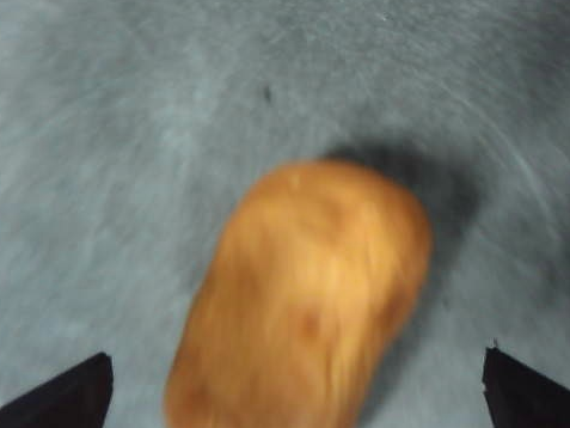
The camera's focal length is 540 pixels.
(1) In terms of distance from the camera, does pixel (357, 41) exceed the blurry potato at (300, 330)? Answer yes or no.
Solution: yes
(2) Work out how far pixel (20, 399) is from the blurry potato at (300, 330). (in centimetres)
Solution: 5.4 centimeters
(3) depth of pixel (533, 24)
(in centimetres)
Solution: 14.4 centimeters
(4) Distance of pixel (313, 404) from the lens in centimetres?
Solution: 11.1 centimeters
(5) Estimate the distance between the camera and pixel (1, 324). (in centimetres)
Solution: 19.0 centimeters
